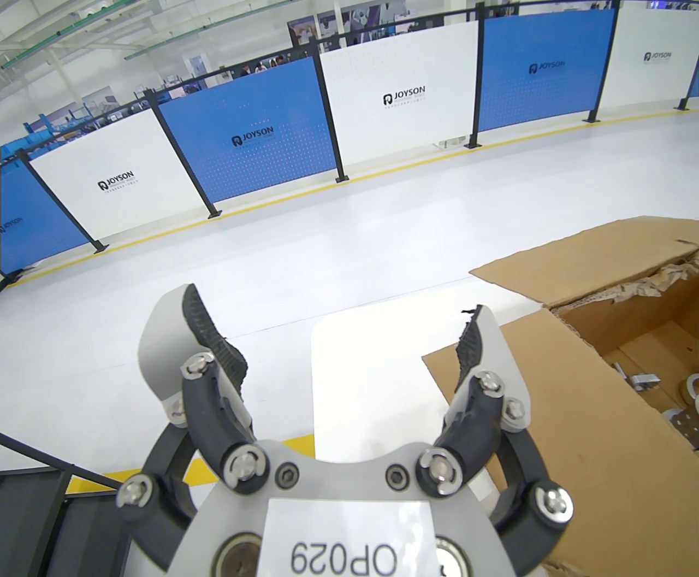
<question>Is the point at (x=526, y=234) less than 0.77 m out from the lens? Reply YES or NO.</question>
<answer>NO</answer>
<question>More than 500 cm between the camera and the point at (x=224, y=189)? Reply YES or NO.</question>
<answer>NO</answer>
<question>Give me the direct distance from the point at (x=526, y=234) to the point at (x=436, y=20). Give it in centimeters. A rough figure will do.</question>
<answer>205 cm</answer>
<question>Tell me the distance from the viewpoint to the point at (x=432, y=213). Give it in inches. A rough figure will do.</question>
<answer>76 in</answer>
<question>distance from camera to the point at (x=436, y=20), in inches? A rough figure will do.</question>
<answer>81 in</answer>
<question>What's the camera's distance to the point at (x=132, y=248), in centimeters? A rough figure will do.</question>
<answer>251 cm</answer>
